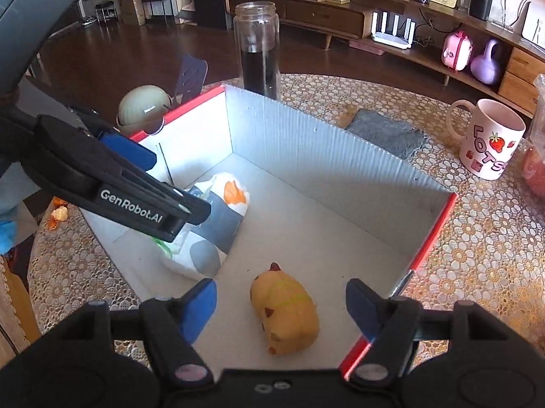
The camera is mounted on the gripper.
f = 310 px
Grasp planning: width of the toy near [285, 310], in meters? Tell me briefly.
Width-wise, the toy near [285, 310] comes in at 0.044 meters.
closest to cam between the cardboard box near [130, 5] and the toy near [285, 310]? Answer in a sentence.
Checking the cardboard box near [130, 5] against the toy near [285, 310], the one with less depth is the toy.
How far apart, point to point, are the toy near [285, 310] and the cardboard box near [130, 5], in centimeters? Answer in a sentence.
The vector from the toy near [285, 310] to the cardboard box near [130, 5] has a length of 359.6 centimeters.
